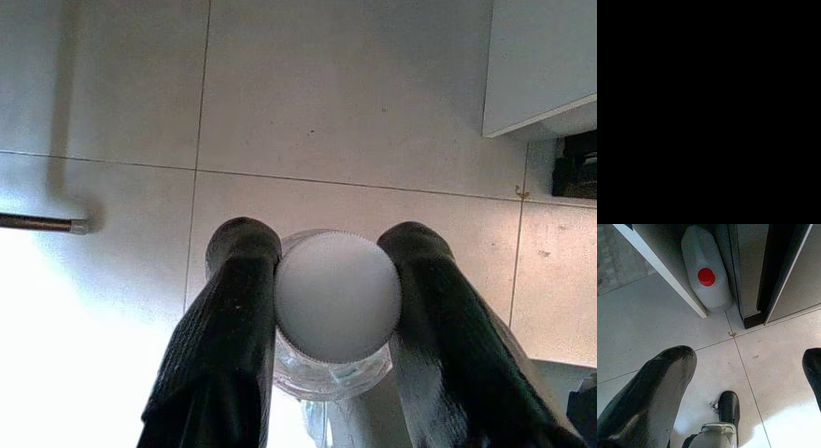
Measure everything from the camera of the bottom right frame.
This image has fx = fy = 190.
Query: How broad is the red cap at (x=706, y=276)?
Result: I'd estimate 4.3 cm.
